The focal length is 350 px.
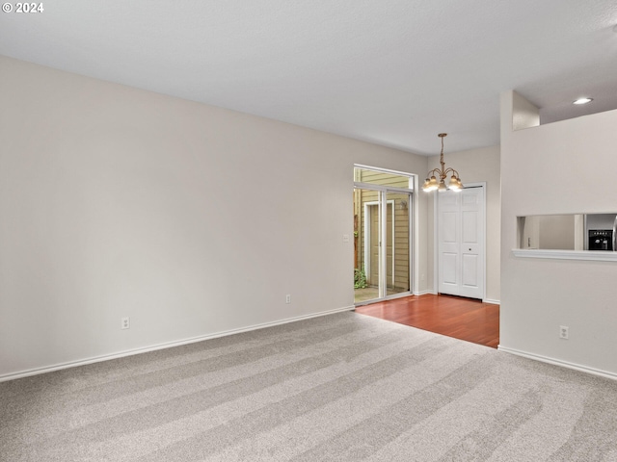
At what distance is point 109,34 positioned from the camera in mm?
2654

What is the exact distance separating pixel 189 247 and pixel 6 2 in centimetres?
249

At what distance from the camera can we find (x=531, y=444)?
6.93ft

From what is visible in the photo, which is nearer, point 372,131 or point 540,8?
point 540,8

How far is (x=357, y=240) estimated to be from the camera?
6516mm

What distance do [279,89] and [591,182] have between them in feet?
10.3

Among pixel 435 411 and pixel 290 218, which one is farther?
pixel 290 218

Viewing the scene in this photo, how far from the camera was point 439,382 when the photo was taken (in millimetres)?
2951

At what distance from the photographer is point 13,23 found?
8.32 feet

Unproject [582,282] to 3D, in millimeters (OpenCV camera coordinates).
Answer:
(2534, 477, 3213)

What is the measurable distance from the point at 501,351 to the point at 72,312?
14.2ft

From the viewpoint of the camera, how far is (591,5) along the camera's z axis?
7.65 feet

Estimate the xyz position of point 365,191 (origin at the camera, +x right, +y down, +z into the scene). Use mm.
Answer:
(1050, -732, 6363)

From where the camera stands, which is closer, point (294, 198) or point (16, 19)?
point (16, 19)

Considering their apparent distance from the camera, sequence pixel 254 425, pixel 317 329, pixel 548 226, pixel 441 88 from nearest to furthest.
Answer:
pixel 254 425, pixel 441 88, pixel 317 329, pixel 548 226

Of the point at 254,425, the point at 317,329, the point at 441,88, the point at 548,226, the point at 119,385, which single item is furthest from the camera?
the point at 548,226

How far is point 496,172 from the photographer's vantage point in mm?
6102

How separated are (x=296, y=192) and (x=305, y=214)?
0.34 metres

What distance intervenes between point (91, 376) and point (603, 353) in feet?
14.9

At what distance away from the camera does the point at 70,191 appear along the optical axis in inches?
129

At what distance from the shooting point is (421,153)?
22.4ft

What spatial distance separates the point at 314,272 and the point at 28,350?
335 cm

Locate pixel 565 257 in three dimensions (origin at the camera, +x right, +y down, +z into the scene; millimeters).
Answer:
(2449, 253, 3314)
